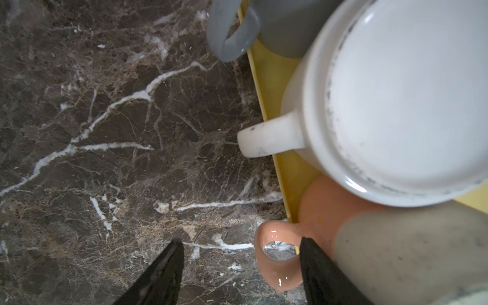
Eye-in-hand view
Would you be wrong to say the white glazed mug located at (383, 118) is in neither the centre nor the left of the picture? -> no
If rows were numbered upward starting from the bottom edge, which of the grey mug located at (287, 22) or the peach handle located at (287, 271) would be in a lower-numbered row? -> the peach handle
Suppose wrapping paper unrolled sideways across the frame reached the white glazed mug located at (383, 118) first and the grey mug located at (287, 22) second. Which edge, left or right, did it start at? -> right
